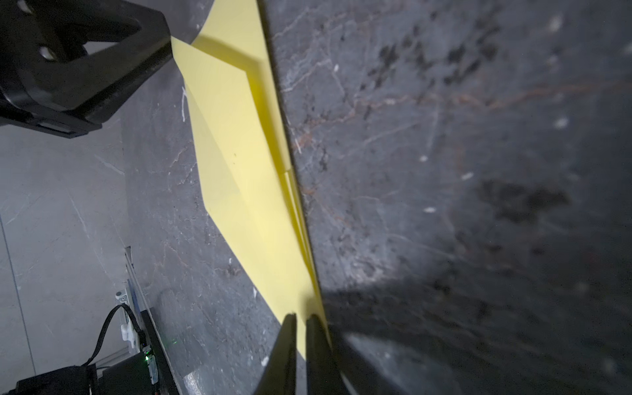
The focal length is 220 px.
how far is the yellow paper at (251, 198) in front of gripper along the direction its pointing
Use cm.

It's 4.2 cm.

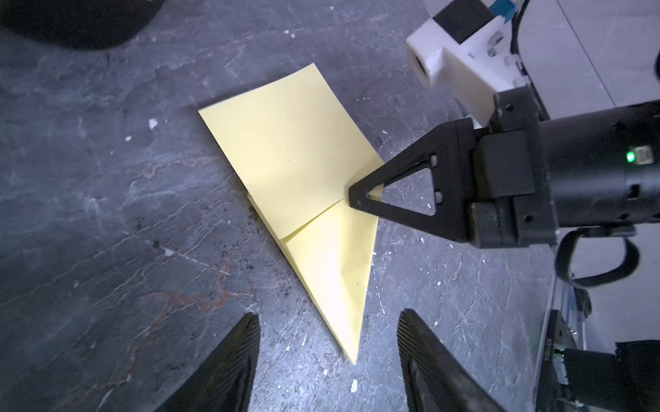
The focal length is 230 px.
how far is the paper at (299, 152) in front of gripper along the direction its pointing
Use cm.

It's 11.7 cm.

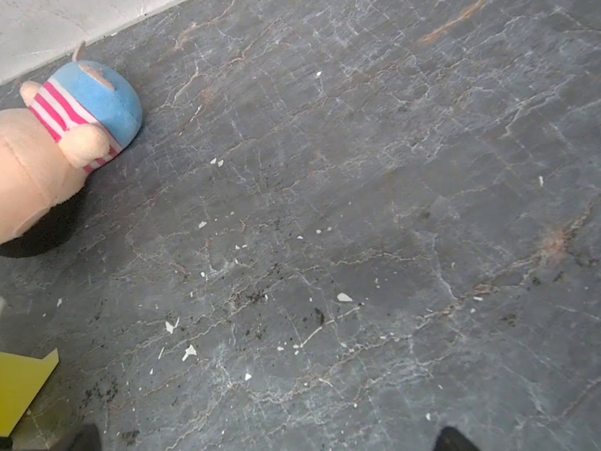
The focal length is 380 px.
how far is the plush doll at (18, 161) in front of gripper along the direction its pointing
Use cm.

It's 20.7 cm.

